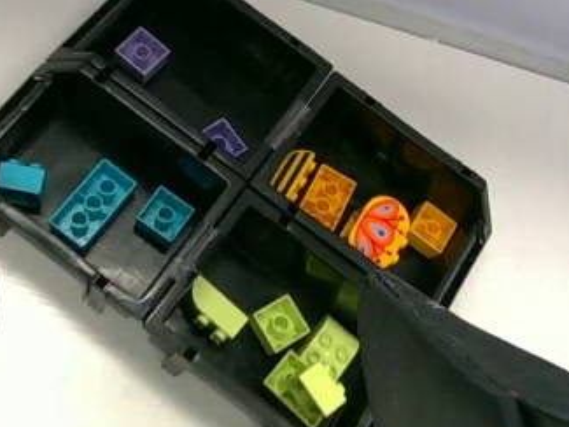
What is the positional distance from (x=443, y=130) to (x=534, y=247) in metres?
0.126

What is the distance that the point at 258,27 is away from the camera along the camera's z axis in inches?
20.12

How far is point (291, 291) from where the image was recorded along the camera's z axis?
1.726 feet

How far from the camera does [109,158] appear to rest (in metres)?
0.518

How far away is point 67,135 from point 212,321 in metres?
0.184

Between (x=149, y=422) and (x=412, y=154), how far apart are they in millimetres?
275

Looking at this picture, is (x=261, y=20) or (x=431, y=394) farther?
(x=261, y=20)

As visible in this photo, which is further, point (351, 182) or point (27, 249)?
point (351, 182)

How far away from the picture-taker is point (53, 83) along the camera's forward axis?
1.570ft

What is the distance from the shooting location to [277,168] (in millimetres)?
474

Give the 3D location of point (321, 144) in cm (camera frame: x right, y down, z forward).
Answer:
(2.9, -5.7, 56.9)

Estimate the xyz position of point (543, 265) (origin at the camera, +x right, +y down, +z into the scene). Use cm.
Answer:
(21.7, 4.4, 61.1)

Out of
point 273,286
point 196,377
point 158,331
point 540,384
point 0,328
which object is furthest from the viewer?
point 273,286

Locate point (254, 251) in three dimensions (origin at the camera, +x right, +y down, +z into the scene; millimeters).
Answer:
(-23, 28, 514)

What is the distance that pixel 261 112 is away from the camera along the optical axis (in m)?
0.569

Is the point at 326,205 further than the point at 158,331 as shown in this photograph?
Yes

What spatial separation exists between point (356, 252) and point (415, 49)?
0.859ft

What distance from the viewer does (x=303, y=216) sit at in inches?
18.42

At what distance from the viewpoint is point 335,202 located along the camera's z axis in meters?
0.543

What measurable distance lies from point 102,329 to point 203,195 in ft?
0.399

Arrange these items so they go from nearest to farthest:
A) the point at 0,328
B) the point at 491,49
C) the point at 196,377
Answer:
the point at 0,328 < the point at 196,377 < the point at 491,49

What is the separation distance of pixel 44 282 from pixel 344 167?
254 millimetres

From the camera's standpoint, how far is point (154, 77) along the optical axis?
0.549 m
